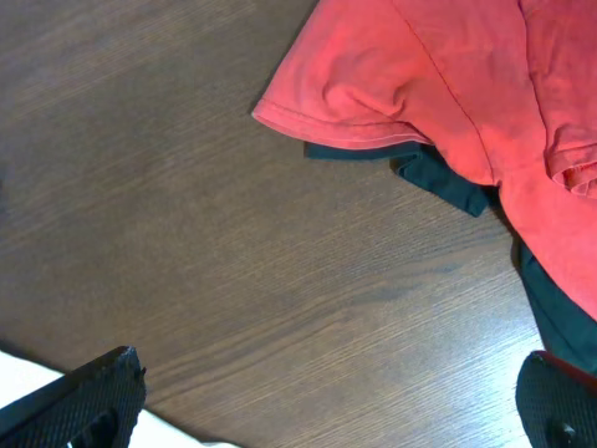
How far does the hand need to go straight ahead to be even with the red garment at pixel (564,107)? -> 26.5 centimetres
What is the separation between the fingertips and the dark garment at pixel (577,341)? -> 30.8 centimetres
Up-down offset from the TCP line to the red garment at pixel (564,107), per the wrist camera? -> Up 2.1 centimetres
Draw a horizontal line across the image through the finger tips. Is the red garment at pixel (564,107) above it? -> Yes
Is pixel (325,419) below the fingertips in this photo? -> Yes
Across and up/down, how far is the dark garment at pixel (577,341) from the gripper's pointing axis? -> Right 19.8 centimetres; down 14.9 centimetres
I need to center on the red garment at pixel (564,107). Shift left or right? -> Right
